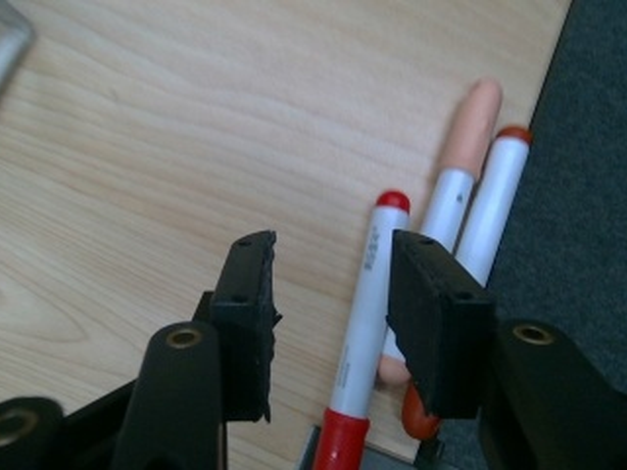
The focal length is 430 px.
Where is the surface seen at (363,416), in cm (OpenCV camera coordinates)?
(1.9, 6.8, 16.0)

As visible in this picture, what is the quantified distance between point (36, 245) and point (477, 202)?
18.7cm

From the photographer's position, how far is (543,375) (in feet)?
0.201

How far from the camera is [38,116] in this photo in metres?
0.188

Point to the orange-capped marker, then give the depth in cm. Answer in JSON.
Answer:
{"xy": [498, 185], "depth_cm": 17.8}

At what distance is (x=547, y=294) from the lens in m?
0.835

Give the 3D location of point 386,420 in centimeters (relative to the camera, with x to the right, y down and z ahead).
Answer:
(3.0, 7.5, 17.4)

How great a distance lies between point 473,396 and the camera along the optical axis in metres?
0.074

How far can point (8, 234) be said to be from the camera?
178mm

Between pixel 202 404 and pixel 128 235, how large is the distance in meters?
0.144

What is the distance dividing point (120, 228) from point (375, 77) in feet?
0.440

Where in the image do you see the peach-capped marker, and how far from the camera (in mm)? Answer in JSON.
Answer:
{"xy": [473, 126], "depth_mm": 182}

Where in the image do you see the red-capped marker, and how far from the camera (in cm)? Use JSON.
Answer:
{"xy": [375, 294], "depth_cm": 16.8}

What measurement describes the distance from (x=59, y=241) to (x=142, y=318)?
50mm

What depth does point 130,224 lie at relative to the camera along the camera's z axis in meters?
0.182

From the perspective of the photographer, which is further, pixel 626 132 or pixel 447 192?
pixel 626 132

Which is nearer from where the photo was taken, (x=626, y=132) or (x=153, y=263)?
(x=153, y=263)

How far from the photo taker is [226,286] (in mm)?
77

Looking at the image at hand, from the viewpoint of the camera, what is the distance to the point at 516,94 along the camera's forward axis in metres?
0.202
